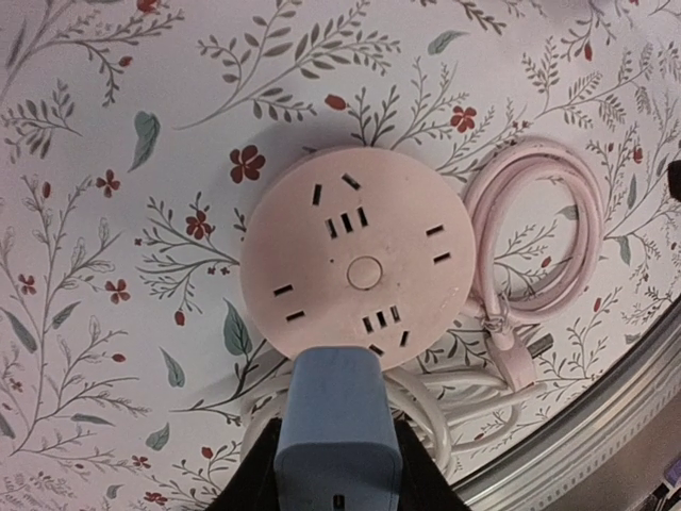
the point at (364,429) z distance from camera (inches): 2.9
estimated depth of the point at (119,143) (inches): 5.6
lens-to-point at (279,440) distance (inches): 2.9
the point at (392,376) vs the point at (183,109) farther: point at (392,376)
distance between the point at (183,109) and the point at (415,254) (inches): 4.7
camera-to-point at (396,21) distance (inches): 5.6
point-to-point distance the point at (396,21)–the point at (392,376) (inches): 6.5
